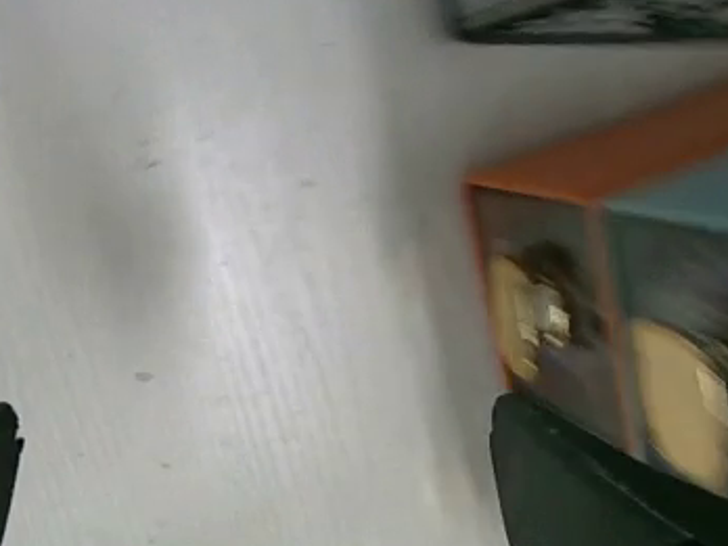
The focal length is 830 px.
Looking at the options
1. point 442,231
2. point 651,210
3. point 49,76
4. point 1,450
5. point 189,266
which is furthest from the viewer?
point 442,231

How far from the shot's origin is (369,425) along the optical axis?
30.4cm

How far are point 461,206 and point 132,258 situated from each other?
11.8 centimetres

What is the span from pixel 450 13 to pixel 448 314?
105mm

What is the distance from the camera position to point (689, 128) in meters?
0.265

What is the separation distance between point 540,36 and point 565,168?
2.04 inches

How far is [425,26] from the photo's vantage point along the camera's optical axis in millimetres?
286

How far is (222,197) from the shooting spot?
26.9 cm

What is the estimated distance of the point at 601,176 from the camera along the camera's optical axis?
239 mm

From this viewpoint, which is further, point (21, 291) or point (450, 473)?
point (450, 473)

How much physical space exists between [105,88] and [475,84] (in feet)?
0.417

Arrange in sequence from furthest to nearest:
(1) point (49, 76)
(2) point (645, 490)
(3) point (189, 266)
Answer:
(3) point (189, 266), (1) point (49, 76), (2) point (645, 490)

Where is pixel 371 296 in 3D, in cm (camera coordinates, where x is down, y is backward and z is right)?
(0.8, -29.6, 0.2)

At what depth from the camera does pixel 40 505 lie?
26.1 cm

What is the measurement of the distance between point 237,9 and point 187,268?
0.084 metres

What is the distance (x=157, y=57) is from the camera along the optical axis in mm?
254

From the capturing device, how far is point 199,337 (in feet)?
0.898

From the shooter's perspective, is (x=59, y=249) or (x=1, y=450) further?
(x=59, y=249)

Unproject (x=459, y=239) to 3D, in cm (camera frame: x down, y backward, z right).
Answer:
(-1.2, -30.5, 3.4)

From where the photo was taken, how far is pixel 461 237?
0.305 m

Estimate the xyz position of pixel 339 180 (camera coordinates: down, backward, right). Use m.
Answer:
(-0.031, -0.284, -0.009)

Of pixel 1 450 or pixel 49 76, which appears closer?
pixel 1 450

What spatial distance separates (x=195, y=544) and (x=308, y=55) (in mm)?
173
